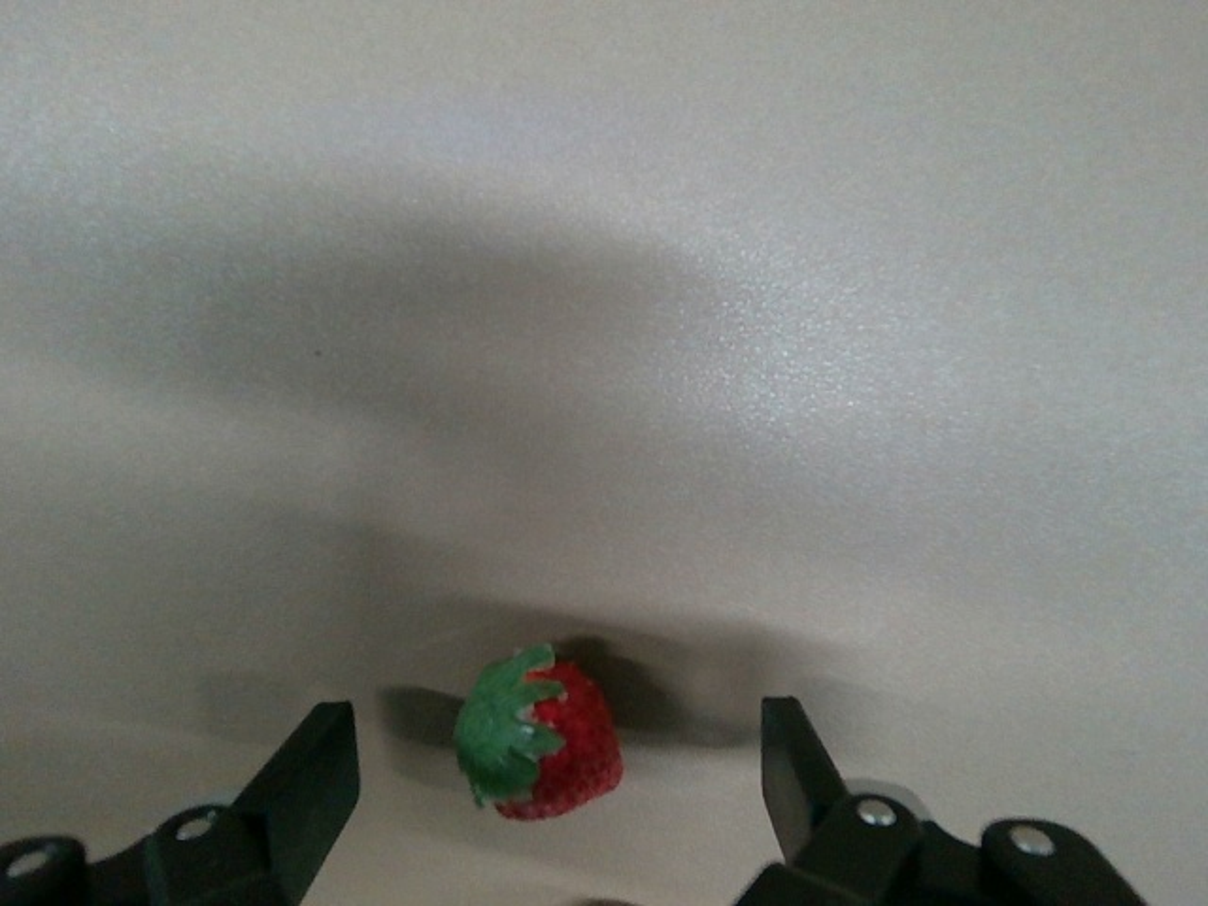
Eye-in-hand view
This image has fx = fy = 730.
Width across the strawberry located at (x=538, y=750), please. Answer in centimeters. About 3.0 cm.
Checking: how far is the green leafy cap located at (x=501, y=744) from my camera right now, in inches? About 5.4 in.
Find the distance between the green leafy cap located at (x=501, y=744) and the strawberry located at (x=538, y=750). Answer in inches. About 0.3 in.
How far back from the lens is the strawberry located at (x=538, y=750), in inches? About 5.4 in.
